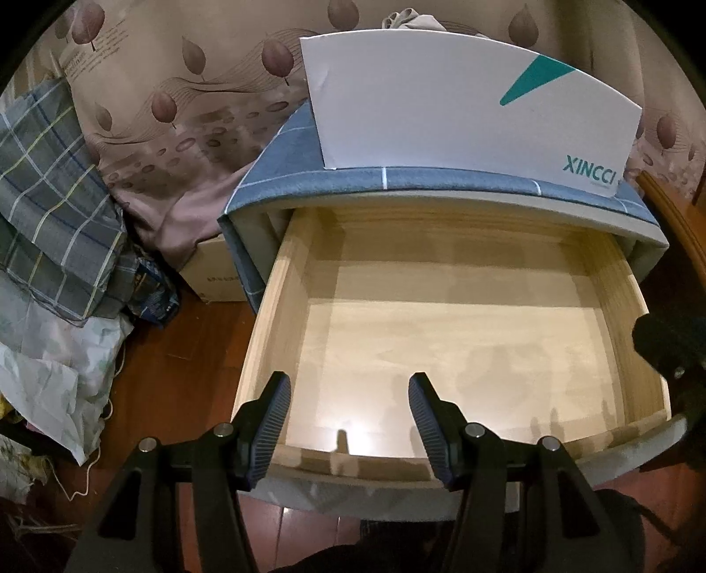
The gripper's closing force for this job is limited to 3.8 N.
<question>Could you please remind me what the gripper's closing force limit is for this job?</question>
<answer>The gripper's closing force limit is 3.8 N.</answer>
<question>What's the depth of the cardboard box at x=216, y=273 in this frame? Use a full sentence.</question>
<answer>The cardboard box at x=216, y=273 lies at roughly 59.4 centimetres from the camera.</answer>
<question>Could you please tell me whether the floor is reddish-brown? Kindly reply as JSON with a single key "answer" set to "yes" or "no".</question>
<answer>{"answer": "yes"}</answer>
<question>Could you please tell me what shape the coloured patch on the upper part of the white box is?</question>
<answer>Roughly a triangle</answer>
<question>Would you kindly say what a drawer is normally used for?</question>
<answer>Storing things</answer>
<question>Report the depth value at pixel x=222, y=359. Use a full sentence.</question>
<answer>The image puts pixel x=222, y=359 at a depth of 61.4 centimetres.</answer>
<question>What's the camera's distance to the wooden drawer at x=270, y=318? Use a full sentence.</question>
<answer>The distance from the camera to the wooden drawer at x=270, y=318 is 20.7 centimetres.</answer>
